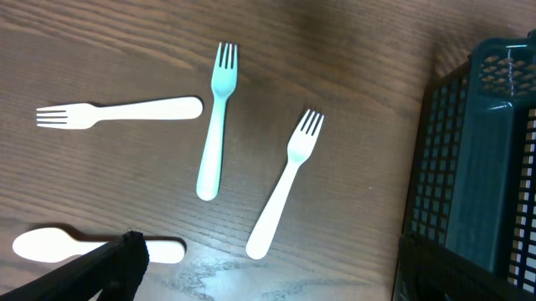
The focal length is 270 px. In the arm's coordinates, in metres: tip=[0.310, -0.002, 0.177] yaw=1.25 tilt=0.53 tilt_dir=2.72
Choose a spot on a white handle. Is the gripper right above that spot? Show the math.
White handle: at (261, 237)
Going straight down, the gripper lands at: (258, 195)
Offset right in the image: about 0.004 m
Offset up in the image: about -0.043 m
Image right, in the arm's axes = (cos(yaw), sin(yaw)) = (cos(1.25), sin(1.25)) = (0.315, 0.949)
Image up, in the arm's axes = (-sin(yaw), cos(yaw)) = (-0.949, 0.315)
Move = offset right * image right + offset up * image up = 0.004 * (0.315, 0.949) + (-0.043) * (-0.949, 0.315) = (0.042, -0.010) m
Goal = tip + move = (0.310, -0.002) + (0.042, -0.010) = (0.352, -0.012) m
Length of the move = sqrt(0.042^2 + (-0.010)^2) = 0.043 m
Lined up (within 0.02 m)? 0.043 >= 0.02, so no
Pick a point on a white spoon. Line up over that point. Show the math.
White spoon: at (45, 245)
Going straight down, the gripper lands at: (258, 195)
Offset right in the image: about -0.210 m
Offset up in the image: about -0.051 m
Image right, in the arm's axes = (cos(yaw), sin(yaw)) = (cos(1.25), sin(1.25)) = (0.315, 0.949)
Image up, in the arm's axes = (-sin(yaw), cos(yaw)) = (-0.949, 0.315)
Move = offset right * image right + offset up * image up = -0.210 * (0.315, 0.949) + (-0.051) * (-0.949, 0.315) = (-0.018, -0.215) m
Goal = tip + move = (0.310, -0.002) + (-0.018, -0.215) = (0.292, -0.217) m
Length of the move = sqrt((-0.018)^2 + (-0.215)^2) = 0.216 m
Lined up to begin with (within 0.02 m)? 0.216 >= 0.02, so no
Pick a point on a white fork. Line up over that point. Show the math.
White fork: at (75, 116)
Going straight down, the gripper lands at: (258, 195)
Offset right in the image: about -0.187 m
Offset up in the image: about 0.079 m
Image right, in the arm's axes = (cos(yaw), sin(yaw)) = (cos(1.25), sin(1.25)) = (0.315, 0.949)
Image up, in the arm's axes = (-sin(yaw), cos(yaw)) = (-0.949, 0.315)
Move = offset right * image right + offset up * image up = -0.187 * (0.315, 0.949) + 0.079 * (-0.949, 0.315) = (-0.134, -0.153) m
Goal = tip + move = (0.310, -0.002) + (-0.134, -0.153) = (0.176, -0.155) m
Length of the move = sqrt((-0.134)^2 + (-0.153)^2) = 0.203 m
Lined up to begin with (within 0.02 m)? 0.203 >= 0.02, so no
